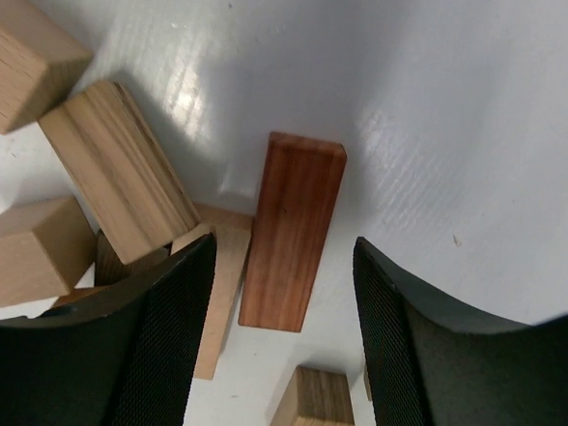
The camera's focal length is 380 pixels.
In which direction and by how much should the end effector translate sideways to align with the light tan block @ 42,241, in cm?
left: 8.7 cm

